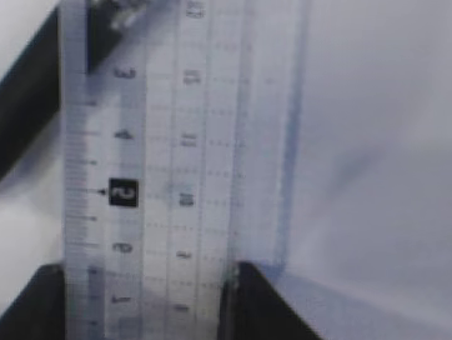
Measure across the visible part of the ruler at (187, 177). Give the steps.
Real span ≈ 3.9 cm
Edge pixels: (65, 176), (291, 178)
Span in the image = √((291 − 65)² + (178 − 176)²) = 226 px
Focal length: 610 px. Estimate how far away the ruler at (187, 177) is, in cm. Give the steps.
Depth = focal length × real span ÷ span in the image = 610 × 3.9 ÷ 226 = 10.5 cm
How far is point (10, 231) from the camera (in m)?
0.117
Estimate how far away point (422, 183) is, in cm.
10.6
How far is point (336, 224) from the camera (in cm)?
11.0
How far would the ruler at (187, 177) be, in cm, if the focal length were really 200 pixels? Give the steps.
Depth = focal length × real span ÷ span in the image = 200 × 3.9 ÷ 226 = 3.5 cm
